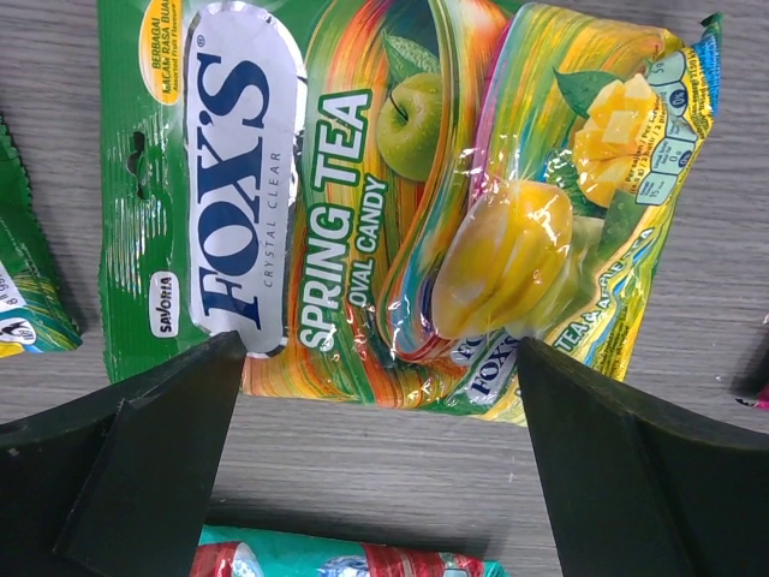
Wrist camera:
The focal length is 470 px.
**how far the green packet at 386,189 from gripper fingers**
0.053 m

